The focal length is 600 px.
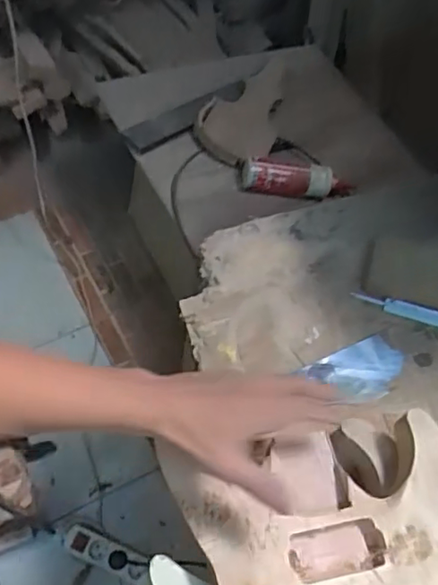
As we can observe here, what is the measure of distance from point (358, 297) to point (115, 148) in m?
1.055

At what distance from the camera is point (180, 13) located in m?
1.554

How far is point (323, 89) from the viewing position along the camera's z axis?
56.02 inches

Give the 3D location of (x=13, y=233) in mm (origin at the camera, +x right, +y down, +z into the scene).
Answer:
(-524, -149, 1535)

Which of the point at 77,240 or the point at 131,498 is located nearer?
the point at 131,498

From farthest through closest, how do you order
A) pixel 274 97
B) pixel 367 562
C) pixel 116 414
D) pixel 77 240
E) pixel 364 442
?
1. pixel 77 240
2. pixel 274 97
3. pixel 364 442
4. pixel 367 562
5. pixel 116 414

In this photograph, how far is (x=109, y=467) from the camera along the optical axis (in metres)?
1.270

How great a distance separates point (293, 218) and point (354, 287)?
4.83 inches

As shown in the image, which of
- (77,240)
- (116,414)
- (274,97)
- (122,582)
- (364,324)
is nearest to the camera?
(116,414)

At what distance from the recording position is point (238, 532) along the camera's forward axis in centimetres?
50.7

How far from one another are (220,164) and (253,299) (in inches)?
25.20

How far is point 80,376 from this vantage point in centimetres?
43.2

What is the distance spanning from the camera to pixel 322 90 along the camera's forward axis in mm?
1424

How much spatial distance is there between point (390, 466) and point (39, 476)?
89.8 centimetres

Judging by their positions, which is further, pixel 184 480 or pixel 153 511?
pixel 153 511

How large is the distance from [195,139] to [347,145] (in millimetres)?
358

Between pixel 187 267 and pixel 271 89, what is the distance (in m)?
0.461

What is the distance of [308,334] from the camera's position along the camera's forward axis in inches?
27.95

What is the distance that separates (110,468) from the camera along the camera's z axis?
50.01 inches

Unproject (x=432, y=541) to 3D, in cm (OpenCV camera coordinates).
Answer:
(18.4, 21.5, 51.1)

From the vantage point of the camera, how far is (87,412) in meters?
0.425

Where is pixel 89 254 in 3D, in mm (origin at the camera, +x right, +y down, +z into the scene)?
(-340, -99, 1573)
